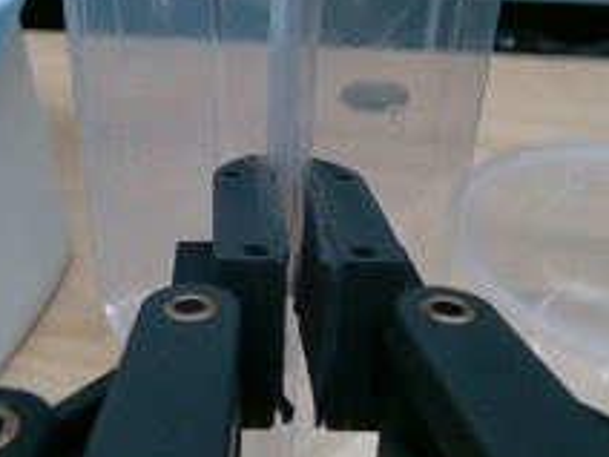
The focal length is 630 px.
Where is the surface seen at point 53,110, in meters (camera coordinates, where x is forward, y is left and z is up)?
(0.451, 0.190, 0.089)

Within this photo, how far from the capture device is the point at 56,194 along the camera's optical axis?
298 millimetres

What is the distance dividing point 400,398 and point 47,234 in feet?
0.815

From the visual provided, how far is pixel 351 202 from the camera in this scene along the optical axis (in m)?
0.094

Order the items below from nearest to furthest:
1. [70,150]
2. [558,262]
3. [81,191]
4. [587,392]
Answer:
[587,392]
[558,262]
[81,191]
[70,150]

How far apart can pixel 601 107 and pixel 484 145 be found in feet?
0.311

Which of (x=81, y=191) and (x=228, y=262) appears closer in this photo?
(x=228, y=262)

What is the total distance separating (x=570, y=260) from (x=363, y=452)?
0.480 feet

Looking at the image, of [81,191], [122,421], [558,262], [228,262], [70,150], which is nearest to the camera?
[122,421]

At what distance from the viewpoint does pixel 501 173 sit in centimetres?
25.9

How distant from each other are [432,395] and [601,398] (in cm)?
21.4

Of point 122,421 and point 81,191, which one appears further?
point 81,191

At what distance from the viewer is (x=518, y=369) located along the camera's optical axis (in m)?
0.067

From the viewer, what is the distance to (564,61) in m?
0.485

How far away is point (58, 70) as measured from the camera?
508 mm

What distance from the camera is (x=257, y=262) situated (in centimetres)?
7.9

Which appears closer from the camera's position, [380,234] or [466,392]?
[466,392]

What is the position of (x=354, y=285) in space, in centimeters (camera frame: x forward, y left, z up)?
(7.9, -0.6, -0.7)

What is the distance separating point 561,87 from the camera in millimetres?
452

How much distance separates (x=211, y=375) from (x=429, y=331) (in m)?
0.025

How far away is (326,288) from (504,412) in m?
0.028

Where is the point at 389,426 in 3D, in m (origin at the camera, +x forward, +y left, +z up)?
(0.080, -0.010, -0.024)

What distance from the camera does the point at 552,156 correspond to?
0.872 ft
